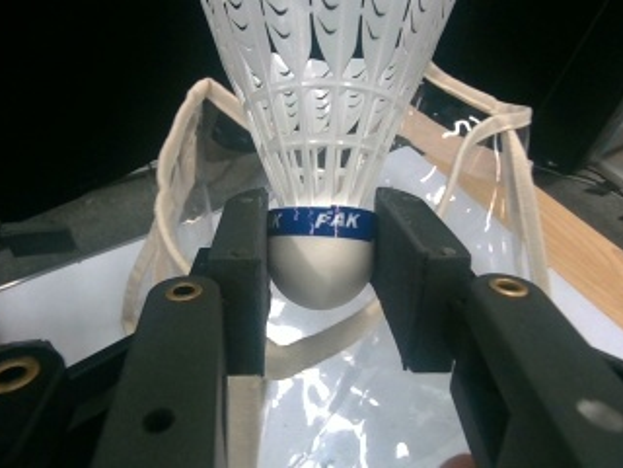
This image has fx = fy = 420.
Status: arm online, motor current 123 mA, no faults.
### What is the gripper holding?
a white shuttlecock with a blue band

### Find the depth of the white plastic shuttlecock located at (322,147). Give it in cm. Answer in JSON.
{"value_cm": 9.8}

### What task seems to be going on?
moving an object into or out of a clear bag

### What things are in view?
shuttlecock, gripper jaws, clear plastic bag with cream trim, wooden surface

### How far is pixel (230,238) located from pixel (437,20)? Give it in cm. Answer in JSON.
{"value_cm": 6.6}

### Determine the distance from pixel (472,55) to the white plastic shuttlecock located at (322,147). Give it in cm. Answer in JSON.
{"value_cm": 141.4}

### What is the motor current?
123 mA

